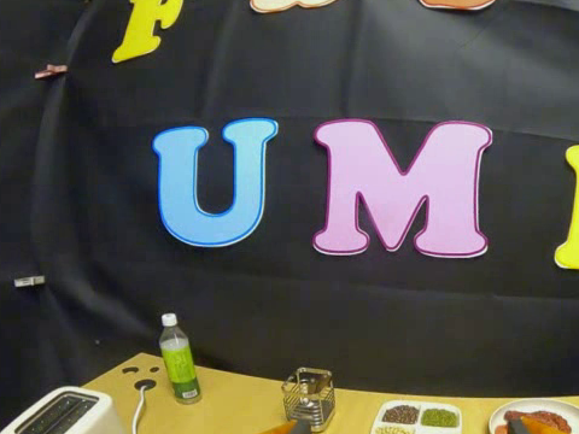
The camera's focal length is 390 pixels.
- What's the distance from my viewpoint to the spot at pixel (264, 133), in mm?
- Approximately 881 millimetres.
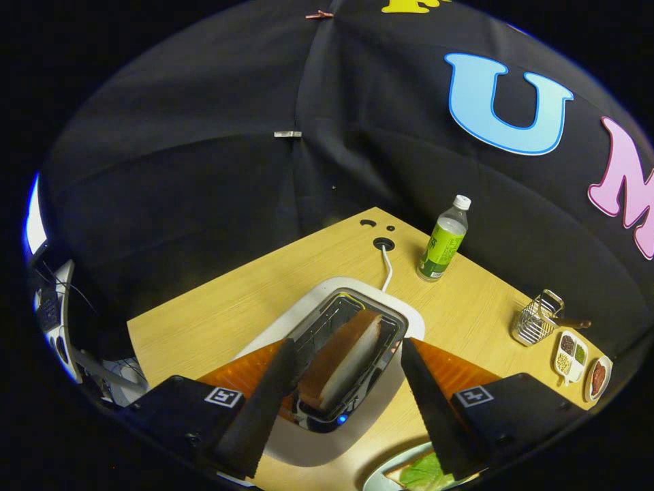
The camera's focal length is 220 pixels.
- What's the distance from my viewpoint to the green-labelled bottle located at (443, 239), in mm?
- Approximately 385 millimetres.
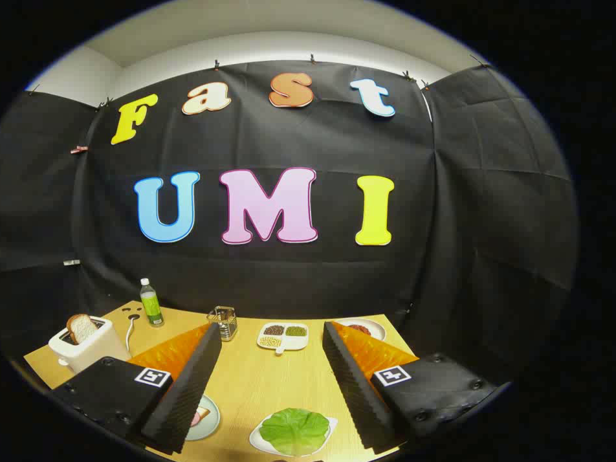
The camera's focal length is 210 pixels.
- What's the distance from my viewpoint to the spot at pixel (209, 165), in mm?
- Approximately 742 millimetres.
